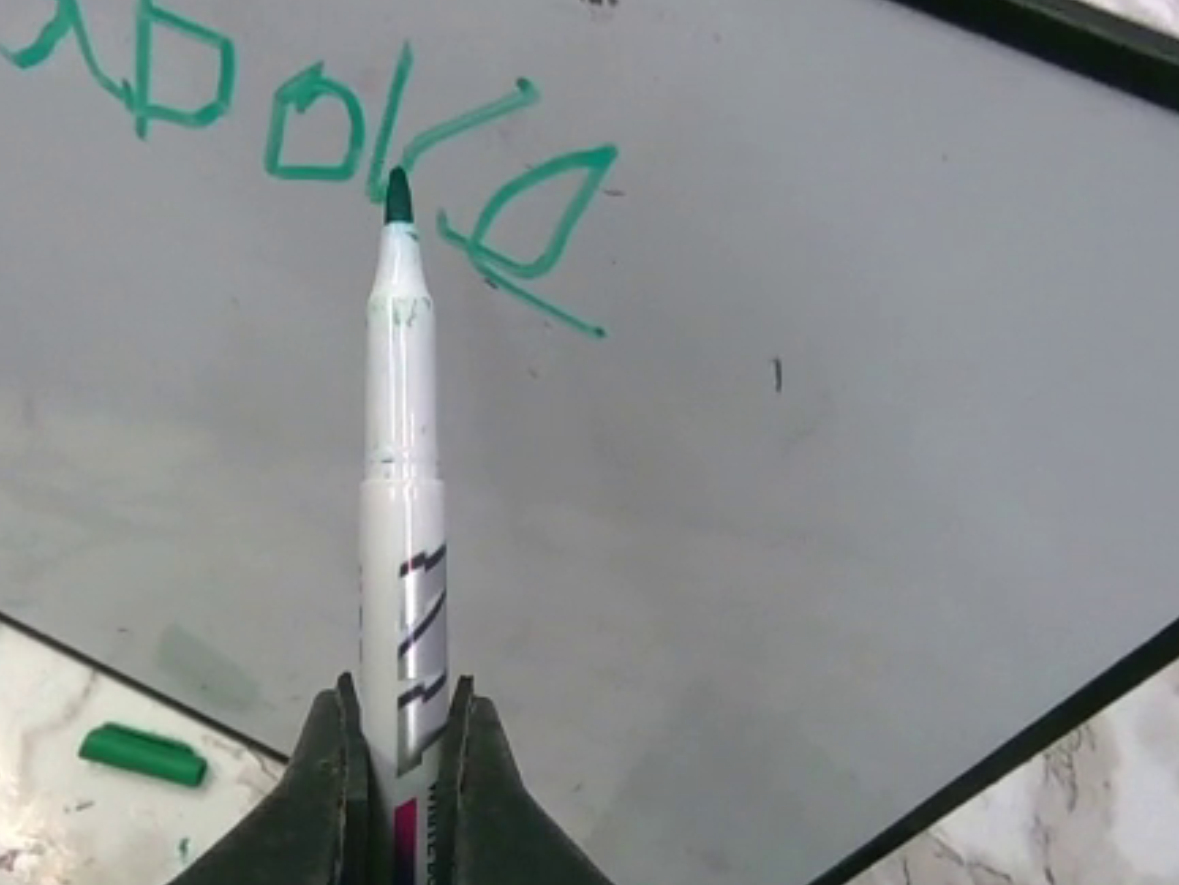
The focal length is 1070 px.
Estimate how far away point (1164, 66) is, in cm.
11.7
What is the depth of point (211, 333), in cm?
21.8
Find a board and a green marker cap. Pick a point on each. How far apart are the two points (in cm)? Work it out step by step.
Board: at (883, 358), depth ~ 15.8 cm
Green marker cap: at (121, 747), depth ~ 36.3 cm
Gap across the image ~ 20.1 cm
Depth gap = 36.3 - 15.8 = 20.5 cm
Distance = sqrt(gap across the image**2 + depth gap**2) = sqrt(20.1**2 + 20.5**2) = 28.7 cm
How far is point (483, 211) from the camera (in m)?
0.17
